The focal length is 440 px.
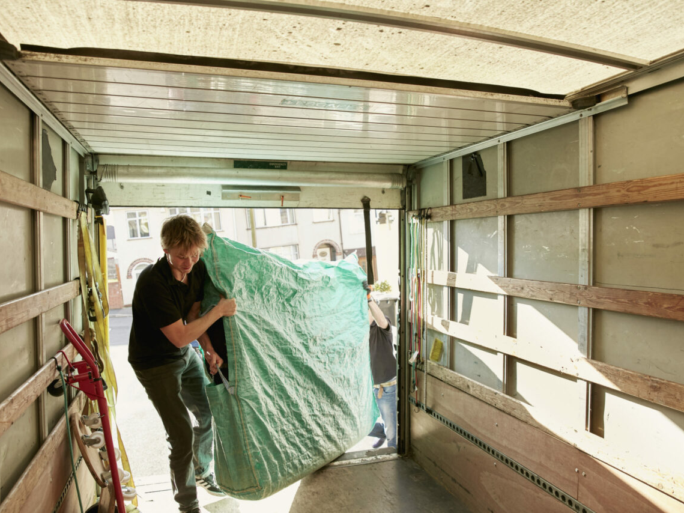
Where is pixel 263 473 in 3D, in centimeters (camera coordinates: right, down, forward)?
(-46, 128, 259)

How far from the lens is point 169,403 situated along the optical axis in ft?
8.00

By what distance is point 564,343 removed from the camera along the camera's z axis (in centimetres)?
227

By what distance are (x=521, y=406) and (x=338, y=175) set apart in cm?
204

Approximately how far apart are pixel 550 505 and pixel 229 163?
2.95 meters

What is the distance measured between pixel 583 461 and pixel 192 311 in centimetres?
221

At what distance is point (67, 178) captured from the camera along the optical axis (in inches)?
99.5

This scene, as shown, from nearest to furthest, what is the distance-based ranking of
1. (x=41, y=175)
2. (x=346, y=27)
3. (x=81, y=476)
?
(x=346, y=27)
(x=41, y=175)
(x=81, y=476)

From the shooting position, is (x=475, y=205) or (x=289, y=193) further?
(x=289, y=193)

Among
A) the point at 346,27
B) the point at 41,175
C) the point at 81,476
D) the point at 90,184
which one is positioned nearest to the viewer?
the point at 346,27

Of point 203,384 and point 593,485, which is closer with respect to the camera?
point 593,485

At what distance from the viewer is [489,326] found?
2846 millimetres

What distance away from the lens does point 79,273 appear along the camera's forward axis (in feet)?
8.79

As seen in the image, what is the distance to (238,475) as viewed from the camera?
8.34 ft

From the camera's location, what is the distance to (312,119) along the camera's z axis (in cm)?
225

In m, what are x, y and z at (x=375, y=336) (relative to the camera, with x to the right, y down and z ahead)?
(0.30, 0.72, 3.94)

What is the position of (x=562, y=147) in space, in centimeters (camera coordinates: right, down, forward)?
(116, -57, 228)

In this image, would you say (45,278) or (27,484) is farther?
(45,278)

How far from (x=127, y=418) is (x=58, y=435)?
10.9 feet

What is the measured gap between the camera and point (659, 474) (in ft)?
5.85

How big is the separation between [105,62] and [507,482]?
292cm

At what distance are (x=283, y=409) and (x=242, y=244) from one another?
106 centimetres

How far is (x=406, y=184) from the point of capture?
3.71 metres
